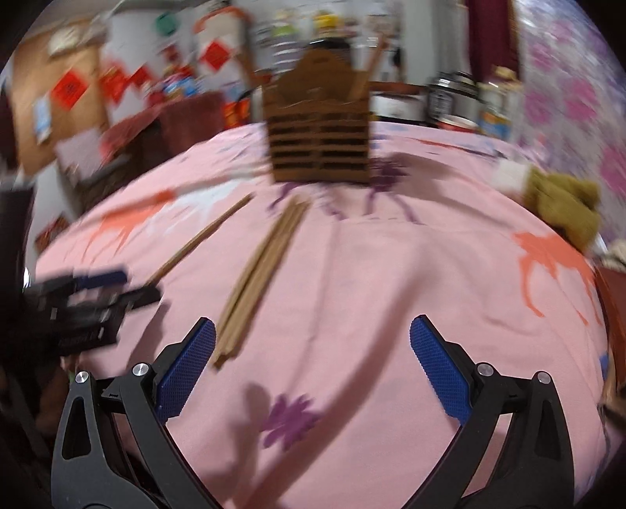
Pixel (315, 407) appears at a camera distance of 101 mm.
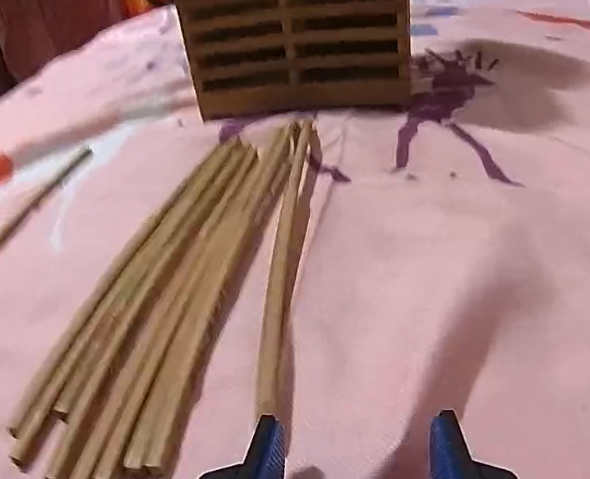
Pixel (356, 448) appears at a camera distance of 126 mm.
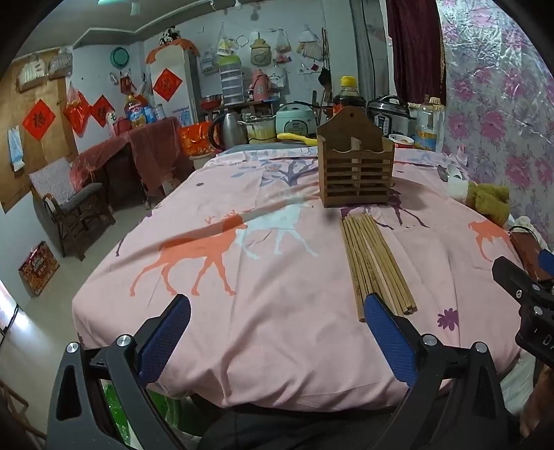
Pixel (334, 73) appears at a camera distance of 1777 mm.
